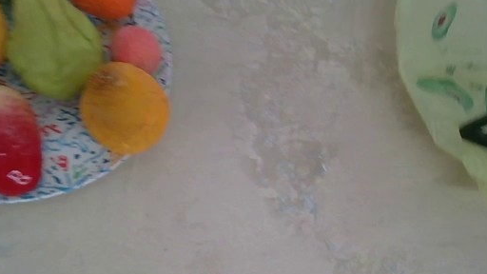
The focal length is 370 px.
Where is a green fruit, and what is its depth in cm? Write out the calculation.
Position in the image: (55, 46)
Edge pixels: (14, 67), (76, 9)
Size in pixels = √((76 − 14)² + (67 − 9)²) = 85 px
Actual size ≈ 6.2 cm
Depth = focal length × actual size / size in pixels = 370 × 6.2 / 85 = 27.0 cm
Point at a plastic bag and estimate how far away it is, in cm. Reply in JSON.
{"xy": [459, 71], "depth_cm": 36.8}
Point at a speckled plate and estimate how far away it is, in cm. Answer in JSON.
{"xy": [74, 160], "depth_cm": 29.3}
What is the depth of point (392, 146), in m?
0.41
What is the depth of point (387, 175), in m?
0.40
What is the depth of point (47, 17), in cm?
24.3
